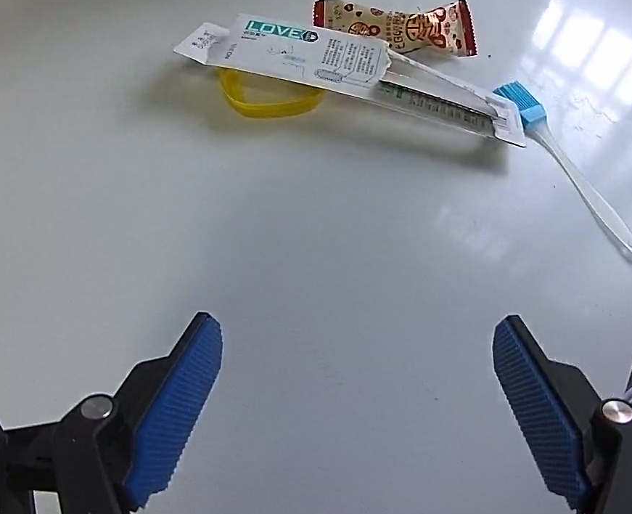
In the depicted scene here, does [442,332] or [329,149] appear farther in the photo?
[329,149]

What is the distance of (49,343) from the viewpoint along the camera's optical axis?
0.21 metres

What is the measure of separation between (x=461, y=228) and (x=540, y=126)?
0.383ft

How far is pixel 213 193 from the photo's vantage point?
0.25 meters

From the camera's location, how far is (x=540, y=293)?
23.5 centimetres

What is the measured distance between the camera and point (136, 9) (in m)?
0.33

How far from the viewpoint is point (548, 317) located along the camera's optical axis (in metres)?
0.23

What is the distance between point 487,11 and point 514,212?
8.80 inches

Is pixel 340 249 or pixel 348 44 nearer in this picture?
pixel 340 249

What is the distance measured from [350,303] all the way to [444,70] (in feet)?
0.65

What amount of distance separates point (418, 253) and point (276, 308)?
8.4 cm

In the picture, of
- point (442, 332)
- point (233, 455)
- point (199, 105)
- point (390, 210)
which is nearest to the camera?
point (233, 455)

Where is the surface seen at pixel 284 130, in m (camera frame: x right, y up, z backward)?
(-0.021, 0.080, -0.274)

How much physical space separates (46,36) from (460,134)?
363mm

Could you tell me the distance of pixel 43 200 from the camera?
0.25m

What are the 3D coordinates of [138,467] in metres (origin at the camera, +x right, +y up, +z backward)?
(-0.033, -0.040, -0.072)

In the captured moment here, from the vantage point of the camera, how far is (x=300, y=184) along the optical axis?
0.26m

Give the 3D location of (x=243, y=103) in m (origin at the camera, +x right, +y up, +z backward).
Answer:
(-0.046, 0.094, -0.263)

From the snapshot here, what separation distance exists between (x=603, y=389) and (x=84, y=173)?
1.123 feet

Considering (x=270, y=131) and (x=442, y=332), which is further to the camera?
(x=270, y=131)

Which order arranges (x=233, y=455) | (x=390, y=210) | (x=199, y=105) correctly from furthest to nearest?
(x=199, y=105) → (x=390, y=210) → (x=233, y=455)

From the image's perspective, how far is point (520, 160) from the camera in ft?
0.90

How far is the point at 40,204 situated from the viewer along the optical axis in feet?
0.80
